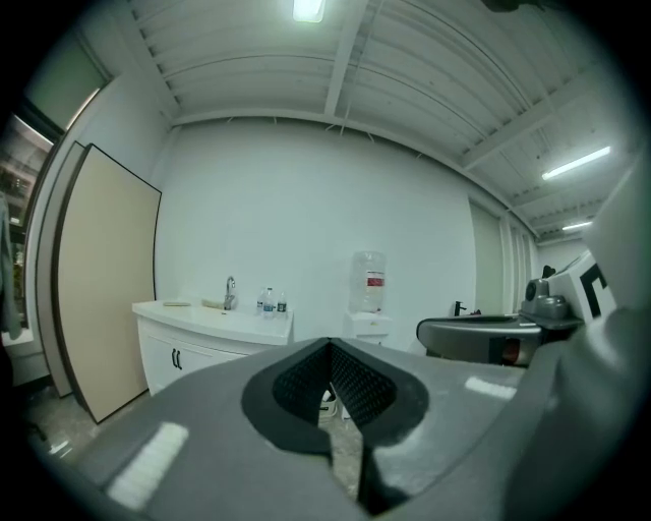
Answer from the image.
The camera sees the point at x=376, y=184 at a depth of 1.46 m.
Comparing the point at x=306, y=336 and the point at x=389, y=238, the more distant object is the point at x=389, y=238.
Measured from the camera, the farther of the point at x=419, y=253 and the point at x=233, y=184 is the point at x=419, y=253.
